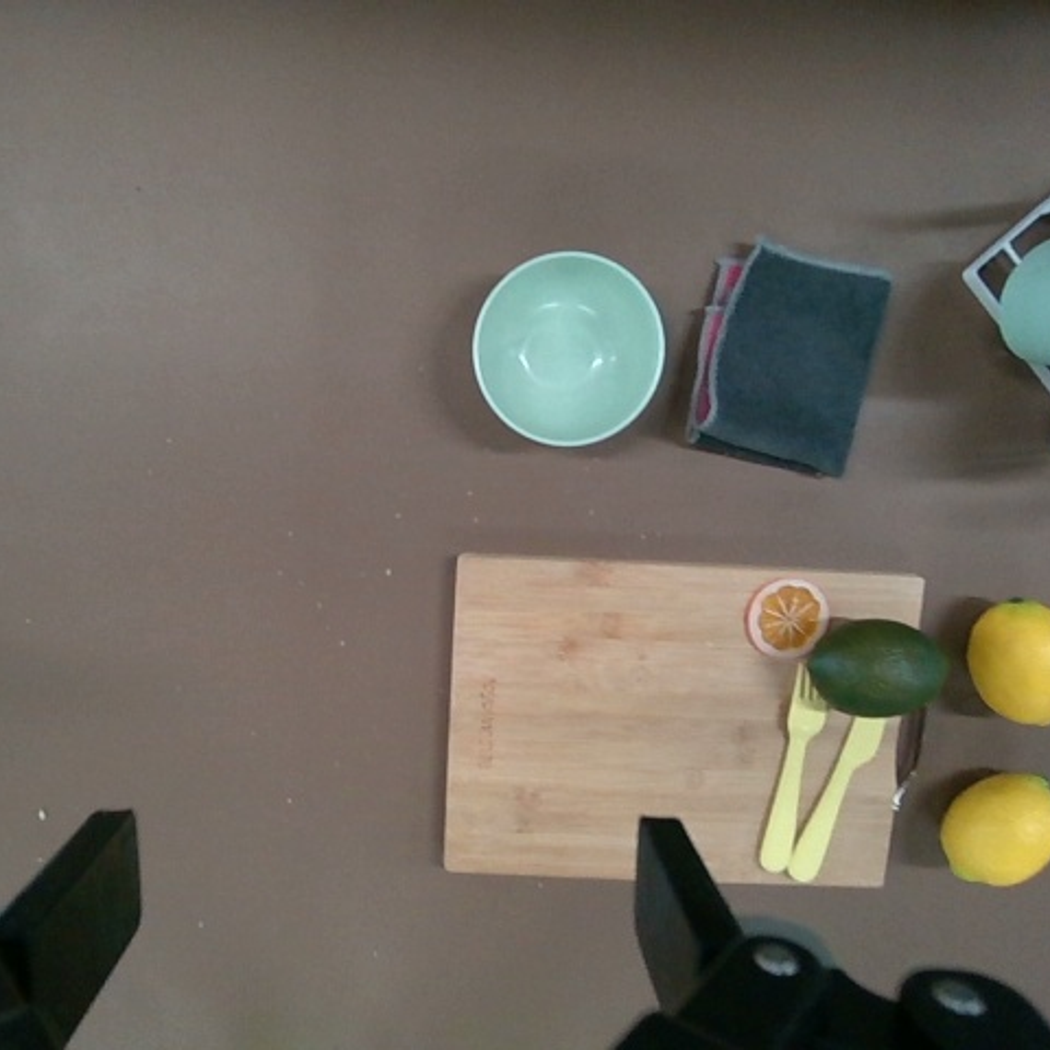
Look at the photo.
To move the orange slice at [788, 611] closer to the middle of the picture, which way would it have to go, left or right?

left

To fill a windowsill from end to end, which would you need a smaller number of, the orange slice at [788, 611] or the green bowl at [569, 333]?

the green bowl

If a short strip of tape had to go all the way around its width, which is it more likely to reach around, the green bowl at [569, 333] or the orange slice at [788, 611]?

the orange slice

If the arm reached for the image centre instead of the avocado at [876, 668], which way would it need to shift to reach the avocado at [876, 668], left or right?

right

